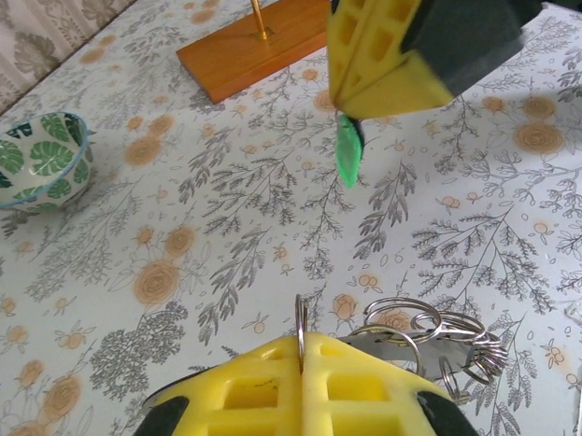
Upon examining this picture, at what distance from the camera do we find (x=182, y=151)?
400 millimetres

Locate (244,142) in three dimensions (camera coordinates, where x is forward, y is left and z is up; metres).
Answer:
(0.390, 0.050, 0.081)

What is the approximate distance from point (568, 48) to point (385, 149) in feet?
0.761

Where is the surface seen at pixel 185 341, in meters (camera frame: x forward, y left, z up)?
(0.279, 0.081, -0.095)

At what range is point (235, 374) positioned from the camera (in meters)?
0.072

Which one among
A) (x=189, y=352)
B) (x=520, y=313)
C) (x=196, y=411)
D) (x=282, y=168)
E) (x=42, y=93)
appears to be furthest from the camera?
(x=42, y=93)

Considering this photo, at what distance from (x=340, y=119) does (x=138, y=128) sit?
14.10 inches

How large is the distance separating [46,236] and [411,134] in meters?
0.379

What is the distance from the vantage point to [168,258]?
1.065 ft

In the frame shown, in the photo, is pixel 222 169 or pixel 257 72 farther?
pixel 257 72

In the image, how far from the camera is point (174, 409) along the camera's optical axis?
61mm

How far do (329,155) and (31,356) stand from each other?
1.019 ft

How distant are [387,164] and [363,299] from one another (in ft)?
0.434

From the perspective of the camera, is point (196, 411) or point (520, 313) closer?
point (196, 411)

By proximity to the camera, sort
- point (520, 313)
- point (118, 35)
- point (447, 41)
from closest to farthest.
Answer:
point (447, 41)
point (520, 313)
point (118, 35)

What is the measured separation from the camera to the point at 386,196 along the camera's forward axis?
1.039 feet

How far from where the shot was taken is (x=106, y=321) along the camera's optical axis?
11.87 inches

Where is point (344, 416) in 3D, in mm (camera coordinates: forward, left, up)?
(59, -9, -33)

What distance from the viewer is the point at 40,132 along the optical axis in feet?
1.303

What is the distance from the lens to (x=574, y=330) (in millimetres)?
231

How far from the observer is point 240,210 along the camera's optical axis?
13.35 inches

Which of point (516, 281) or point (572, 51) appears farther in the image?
point (572, 51)

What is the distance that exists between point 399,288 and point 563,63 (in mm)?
302
